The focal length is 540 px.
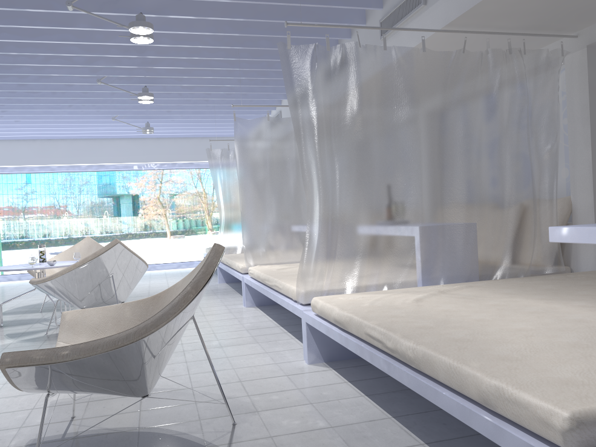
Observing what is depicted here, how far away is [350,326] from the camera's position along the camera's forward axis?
7.84 ft

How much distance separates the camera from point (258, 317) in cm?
465

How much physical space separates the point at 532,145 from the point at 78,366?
312 cm

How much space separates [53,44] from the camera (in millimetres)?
4903

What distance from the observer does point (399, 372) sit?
1889 millimetres

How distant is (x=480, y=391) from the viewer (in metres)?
1.42

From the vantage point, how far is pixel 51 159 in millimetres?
9440

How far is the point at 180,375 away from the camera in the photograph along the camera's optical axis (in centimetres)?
299

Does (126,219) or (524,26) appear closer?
(524,26)

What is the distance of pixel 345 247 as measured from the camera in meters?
3.21

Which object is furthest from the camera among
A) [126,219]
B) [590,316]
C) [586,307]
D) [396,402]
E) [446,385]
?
[126,219]

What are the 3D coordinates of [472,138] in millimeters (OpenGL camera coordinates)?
(1103, 536, -3396)

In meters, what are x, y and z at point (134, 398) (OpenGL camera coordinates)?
(-0.80, -0.86, -2.64)

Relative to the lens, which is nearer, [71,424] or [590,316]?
[590,316]

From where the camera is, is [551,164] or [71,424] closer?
[71,424]

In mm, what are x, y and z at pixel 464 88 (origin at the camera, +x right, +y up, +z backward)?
(1057, 857, -3410)

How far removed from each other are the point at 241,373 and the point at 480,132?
2090 mm

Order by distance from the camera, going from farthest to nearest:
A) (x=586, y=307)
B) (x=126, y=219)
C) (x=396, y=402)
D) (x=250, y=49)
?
(x=126, y=219)
(x=250, y=49)
(x=396, y=402)
(x=586, y=307)

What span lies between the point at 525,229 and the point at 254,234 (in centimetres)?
264

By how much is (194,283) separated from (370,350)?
0.75 metres

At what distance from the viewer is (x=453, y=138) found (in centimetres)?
341

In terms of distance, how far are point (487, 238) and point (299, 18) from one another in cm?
236

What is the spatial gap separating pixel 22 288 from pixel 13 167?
2473 millimetres
